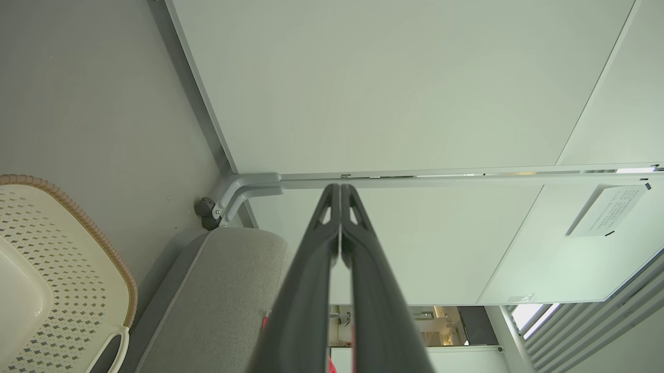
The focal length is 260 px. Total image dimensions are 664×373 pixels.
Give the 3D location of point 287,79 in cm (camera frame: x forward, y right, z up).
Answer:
(73.3, -12.8, 28.5)

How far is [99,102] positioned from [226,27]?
0.348 metres

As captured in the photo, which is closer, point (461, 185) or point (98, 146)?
point (98, 146)

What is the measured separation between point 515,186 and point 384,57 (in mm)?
692

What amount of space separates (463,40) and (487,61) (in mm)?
93

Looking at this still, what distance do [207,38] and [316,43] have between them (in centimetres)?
29.5

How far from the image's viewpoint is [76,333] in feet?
1.237

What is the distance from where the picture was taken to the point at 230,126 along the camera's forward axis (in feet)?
2.745

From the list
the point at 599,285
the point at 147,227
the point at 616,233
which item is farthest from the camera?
the point at 599,285

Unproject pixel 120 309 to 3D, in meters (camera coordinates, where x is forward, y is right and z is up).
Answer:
(0.406, -0.353, -0.221)

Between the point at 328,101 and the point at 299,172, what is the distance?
291 mm

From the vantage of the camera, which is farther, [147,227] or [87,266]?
[147,227]

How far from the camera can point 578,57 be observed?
64.1cm

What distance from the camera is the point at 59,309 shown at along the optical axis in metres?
0.395

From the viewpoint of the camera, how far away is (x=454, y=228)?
42.57 inches

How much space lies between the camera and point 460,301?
142.3cm

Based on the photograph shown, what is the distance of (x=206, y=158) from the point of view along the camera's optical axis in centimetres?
89.5

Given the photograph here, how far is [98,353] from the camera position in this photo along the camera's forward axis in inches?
14.15

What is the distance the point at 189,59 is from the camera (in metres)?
0.711

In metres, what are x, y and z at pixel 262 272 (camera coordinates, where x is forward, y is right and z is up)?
(0.625, -0.170, -0.233)

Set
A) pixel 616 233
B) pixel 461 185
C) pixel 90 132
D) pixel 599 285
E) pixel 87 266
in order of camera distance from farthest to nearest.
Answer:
pixel 599 285 > pixel 616 233 > pixel 461 185 > pixel 90 132 > pixel 87 266

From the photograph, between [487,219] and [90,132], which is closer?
[90,132]

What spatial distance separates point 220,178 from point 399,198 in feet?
2.280
